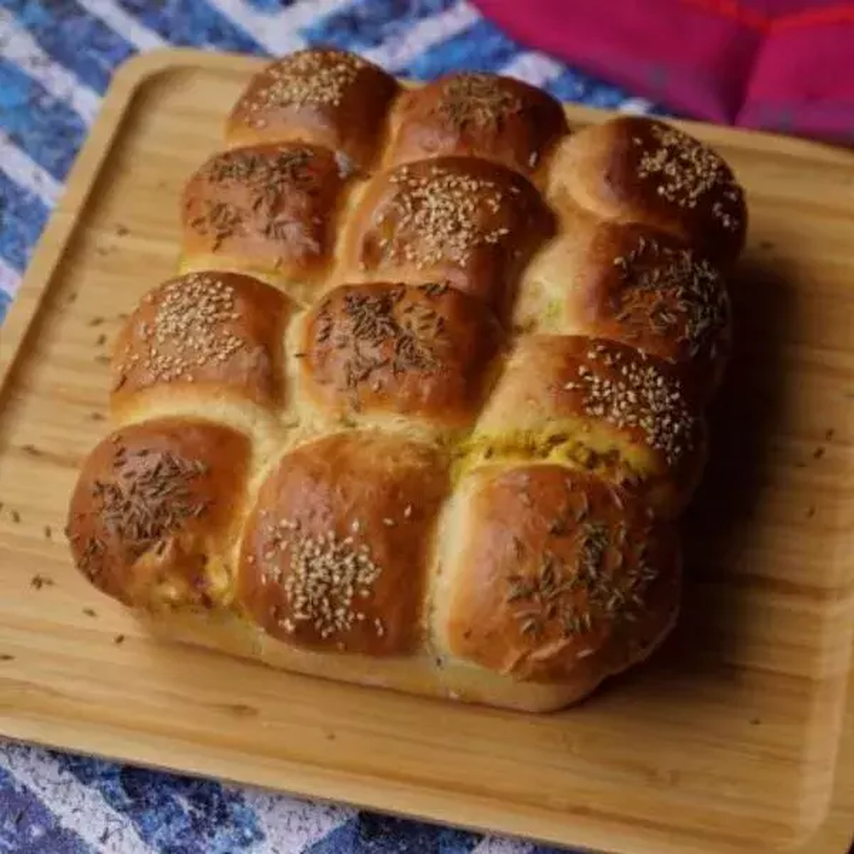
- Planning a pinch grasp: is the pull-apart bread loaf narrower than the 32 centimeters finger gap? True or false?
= true
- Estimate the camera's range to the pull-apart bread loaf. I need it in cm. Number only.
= 81.6
